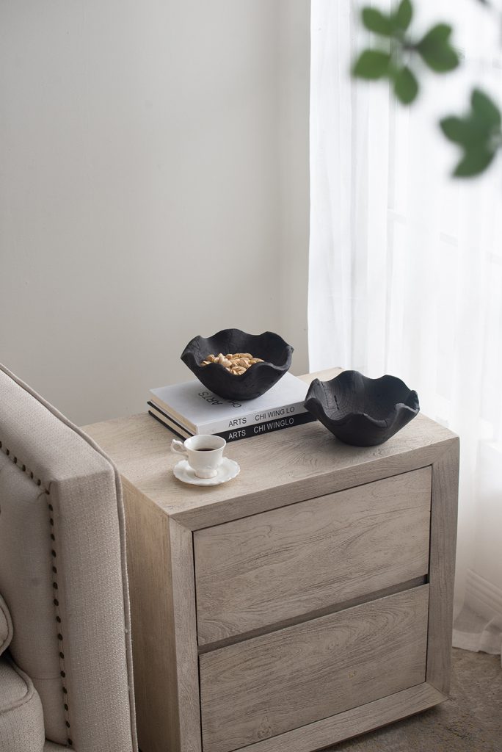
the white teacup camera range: 2.56 m
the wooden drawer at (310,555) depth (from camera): 2.65 m
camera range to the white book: 2.75 m
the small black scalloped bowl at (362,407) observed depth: 2.81 m
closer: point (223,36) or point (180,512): point (180,512)
